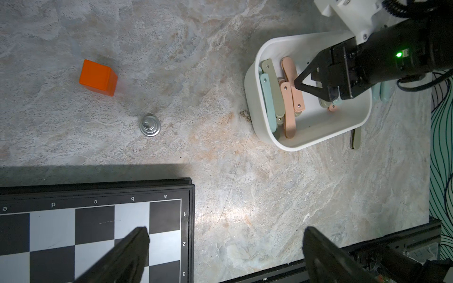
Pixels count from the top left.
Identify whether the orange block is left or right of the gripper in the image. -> left
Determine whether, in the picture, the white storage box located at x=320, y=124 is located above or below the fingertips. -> above
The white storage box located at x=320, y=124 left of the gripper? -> no
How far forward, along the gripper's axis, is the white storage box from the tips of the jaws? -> around 259 millimetres
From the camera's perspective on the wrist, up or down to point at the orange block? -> up
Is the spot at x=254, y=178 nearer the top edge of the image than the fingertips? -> yes
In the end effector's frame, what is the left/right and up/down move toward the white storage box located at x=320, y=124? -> 207 millimetres to the right; 30 millimetres down
